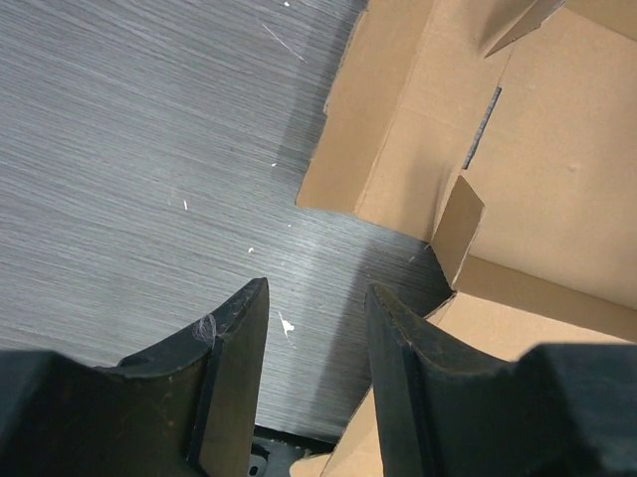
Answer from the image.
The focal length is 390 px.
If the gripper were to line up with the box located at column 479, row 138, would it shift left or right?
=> Right, judging by the image.
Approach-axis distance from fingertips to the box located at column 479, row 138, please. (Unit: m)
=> 0.152m from the fingertips.
